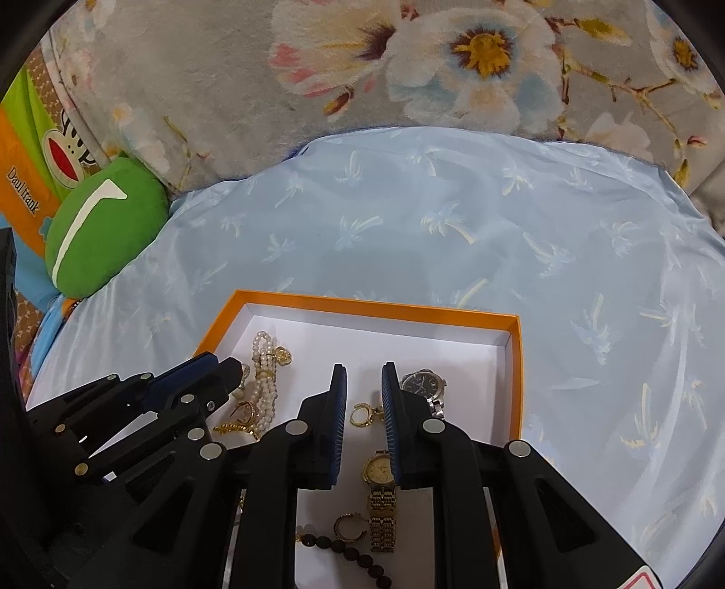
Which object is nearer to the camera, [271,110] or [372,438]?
[372,438]

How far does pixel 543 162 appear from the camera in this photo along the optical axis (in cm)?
23.6

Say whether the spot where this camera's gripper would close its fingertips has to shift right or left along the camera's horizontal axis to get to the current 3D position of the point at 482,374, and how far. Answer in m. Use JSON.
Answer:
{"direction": "right", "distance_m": 0.071}

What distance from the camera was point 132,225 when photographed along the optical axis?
1.284 feet

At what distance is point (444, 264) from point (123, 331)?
1.266 ft

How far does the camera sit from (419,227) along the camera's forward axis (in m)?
0.247

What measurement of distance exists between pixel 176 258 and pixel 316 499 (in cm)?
34.9

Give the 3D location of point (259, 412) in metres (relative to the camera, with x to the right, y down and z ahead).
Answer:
(-0.067, 0.069, 0.163)

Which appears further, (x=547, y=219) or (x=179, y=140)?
(x=179, y=140)

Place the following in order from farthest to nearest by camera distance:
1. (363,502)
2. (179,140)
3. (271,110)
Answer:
1. (179,140)
2. (271,110)
3. (363,502)

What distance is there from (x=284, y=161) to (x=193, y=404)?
387 millimetres

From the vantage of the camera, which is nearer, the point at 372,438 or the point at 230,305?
the point at 372,438

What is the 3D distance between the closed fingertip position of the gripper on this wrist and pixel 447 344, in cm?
7.0

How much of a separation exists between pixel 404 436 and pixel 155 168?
0.625 metres

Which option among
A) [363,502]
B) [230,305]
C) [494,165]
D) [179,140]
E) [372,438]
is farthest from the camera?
[179,140]

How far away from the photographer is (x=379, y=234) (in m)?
0.257

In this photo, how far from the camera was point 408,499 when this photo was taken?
0.120 metres

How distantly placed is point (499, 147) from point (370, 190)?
6.19 inches

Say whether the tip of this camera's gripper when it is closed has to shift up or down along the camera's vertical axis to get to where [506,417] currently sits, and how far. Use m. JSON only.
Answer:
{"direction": "down", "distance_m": 0.023}

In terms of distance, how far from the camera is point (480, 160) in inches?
9.99

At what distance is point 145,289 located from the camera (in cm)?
31.0

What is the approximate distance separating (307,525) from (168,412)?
0.315 ft

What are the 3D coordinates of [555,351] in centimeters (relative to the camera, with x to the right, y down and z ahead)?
(12.5, 3.0, 15.2)

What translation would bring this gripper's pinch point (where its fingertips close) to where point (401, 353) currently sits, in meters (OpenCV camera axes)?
(0.023, -0.005, 0.049)

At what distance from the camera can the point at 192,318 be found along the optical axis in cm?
24.8

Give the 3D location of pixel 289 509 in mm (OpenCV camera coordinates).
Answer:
(-17, 47, 50)

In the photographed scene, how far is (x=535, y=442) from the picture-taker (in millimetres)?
122
